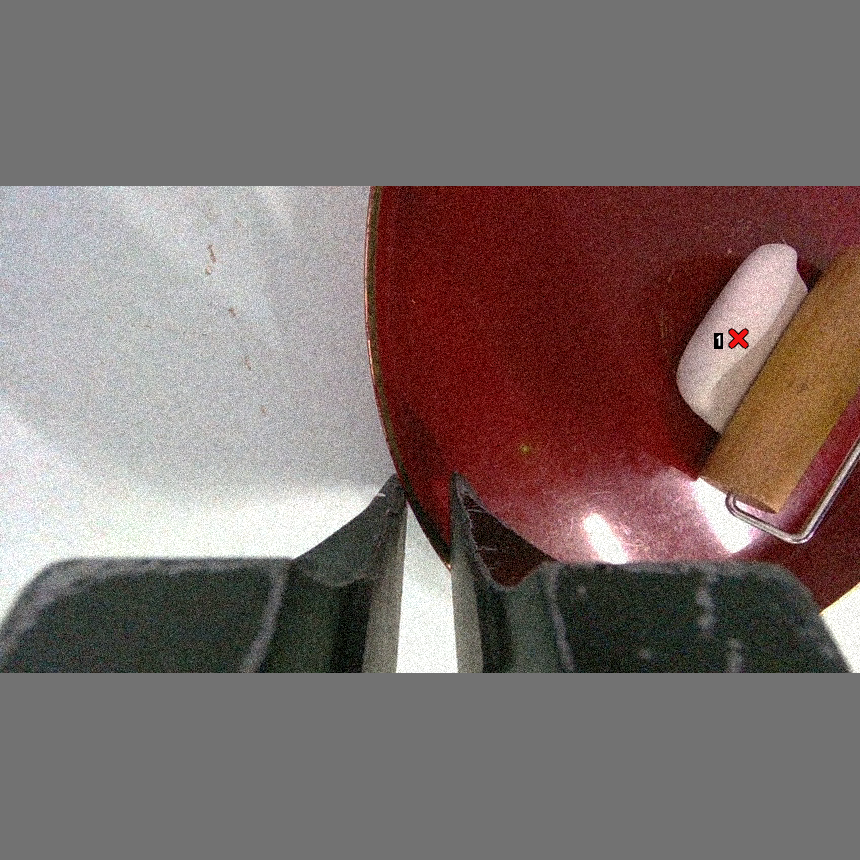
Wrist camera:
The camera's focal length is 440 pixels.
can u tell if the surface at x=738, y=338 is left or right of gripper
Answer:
right
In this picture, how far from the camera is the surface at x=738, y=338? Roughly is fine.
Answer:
approximately 16 centimetres
